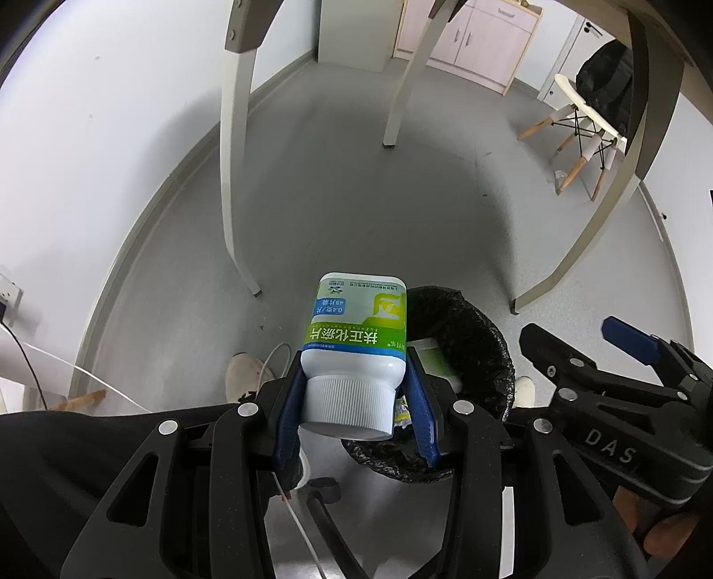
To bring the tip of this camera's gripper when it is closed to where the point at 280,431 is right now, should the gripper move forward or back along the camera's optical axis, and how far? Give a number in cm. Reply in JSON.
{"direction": "back", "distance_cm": 6.1}

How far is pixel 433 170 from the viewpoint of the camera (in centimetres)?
81.3

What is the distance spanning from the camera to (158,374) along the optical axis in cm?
49.7

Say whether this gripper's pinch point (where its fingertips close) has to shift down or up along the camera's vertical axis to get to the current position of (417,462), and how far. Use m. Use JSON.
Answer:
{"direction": "down", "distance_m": 0.185}

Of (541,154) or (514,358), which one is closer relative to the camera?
(514,358)

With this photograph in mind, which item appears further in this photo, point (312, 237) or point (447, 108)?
point (447, 108)

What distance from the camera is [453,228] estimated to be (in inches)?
28.54

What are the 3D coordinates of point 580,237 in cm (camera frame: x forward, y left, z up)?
(36.8, -41.7, 10.2)

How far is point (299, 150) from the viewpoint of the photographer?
0.79 m

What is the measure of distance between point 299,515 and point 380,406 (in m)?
0.54

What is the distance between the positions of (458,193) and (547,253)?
364mm

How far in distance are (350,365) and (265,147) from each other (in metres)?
0.91

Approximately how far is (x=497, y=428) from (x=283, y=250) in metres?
0.64

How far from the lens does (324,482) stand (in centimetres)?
43.8

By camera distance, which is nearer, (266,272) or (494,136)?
(266,272)

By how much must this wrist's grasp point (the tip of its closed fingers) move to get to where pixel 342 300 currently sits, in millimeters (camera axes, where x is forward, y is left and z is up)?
(-23, 4, 32)

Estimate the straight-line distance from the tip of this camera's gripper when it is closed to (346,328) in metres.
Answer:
0.04

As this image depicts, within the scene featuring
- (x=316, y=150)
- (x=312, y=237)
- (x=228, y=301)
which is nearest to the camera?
(x=228, y=301)

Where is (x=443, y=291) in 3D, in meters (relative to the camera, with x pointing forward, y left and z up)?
(0.362, -0.123, 0.002)

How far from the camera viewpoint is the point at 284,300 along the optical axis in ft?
1.96

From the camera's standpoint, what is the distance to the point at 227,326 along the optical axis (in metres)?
0.56

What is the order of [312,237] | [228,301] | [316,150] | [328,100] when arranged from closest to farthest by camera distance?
1. [228,301]
2. [312,237]
3. [316,150]
4. [328,100]

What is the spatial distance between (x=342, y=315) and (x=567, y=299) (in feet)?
2.96

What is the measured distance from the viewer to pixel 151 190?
0.59m

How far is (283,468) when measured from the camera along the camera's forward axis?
0.206 ft

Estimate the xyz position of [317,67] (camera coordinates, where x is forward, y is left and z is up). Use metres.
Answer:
(1.099, 0.192, 1.219)

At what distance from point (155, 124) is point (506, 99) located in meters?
1.89
